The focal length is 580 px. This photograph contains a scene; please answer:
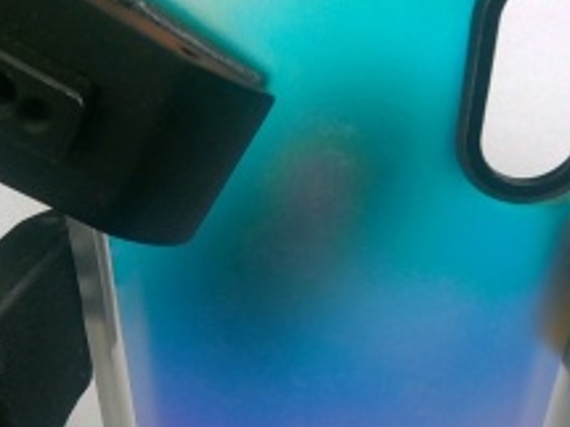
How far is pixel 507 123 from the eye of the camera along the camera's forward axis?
0.955 ft

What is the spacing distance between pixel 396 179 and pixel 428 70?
0.50 inches

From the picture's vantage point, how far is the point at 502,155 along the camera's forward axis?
27.7 cm

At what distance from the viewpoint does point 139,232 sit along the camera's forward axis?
0.213 feet

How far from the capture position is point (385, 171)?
0.069 meters

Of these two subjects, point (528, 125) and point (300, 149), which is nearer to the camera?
point (300, 149)

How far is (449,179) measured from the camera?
6.8 centimetres

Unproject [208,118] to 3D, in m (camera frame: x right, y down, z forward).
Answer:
(-0.008, -0.010, 0.062)

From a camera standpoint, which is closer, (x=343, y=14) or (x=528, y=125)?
(x=343, y=14)

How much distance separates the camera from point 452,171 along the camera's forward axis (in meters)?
0.068

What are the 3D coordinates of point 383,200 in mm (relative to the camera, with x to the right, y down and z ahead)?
(12, -2, 71)

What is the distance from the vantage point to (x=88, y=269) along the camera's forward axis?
8.0cm

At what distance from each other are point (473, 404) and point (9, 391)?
0.065 m

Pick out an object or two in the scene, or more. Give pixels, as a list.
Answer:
- translucent iridescent phone case [359,327]

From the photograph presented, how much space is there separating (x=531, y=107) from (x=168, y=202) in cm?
27.6

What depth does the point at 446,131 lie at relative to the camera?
6.7cm

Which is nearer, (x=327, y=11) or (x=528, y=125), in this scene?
(x=327, y=11)
